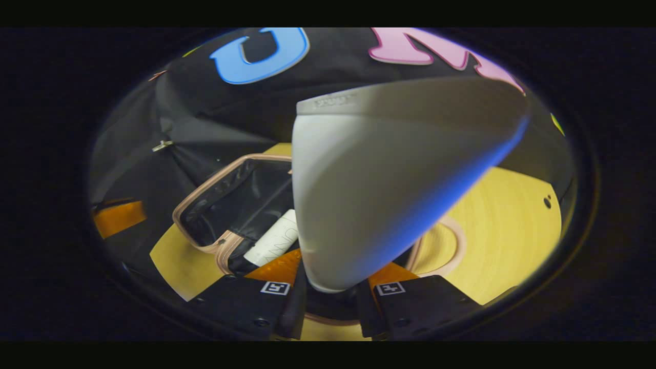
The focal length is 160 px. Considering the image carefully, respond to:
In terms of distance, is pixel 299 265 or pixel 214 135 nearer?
pixel 299 265

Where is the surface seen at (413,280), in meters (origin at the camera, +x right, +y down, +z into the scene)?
(0.051, 0.057, 0.068)

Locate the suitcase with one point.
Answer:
(225, 200)

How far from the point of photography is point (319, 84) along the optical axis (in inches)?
10.83

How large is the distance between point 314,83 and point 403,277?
17.10 inches

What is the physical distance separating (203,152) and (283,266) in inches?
33.21

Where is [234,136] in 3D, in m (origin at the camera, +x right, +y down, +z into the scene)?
(-0.420, -0.308, 0.545)

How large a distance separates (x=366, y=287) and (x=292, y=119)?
1.719ft

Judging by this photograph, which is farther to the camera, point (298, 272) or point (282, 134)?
point (282, 134)

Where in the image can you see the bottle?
[274, 238]

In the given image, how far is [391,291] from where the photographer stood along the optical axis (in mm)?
62

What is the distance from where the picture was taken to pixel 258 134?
56.4 cm

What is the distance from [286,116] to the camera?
42.7 centimetres

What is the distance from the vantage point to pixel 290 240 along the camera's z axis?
20.3 cm

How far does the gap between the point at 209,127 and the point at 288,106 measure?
416 millimetres

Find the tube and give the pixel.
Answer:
(389, 179)

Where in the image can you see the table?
(507, 230)

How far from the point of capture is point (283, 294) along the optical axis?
0.062 metres

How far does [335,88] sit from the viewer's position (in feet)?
0.916

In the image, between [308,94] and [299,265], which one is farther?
[308,94]

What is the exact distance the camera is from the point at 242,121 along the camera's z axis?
482 mm
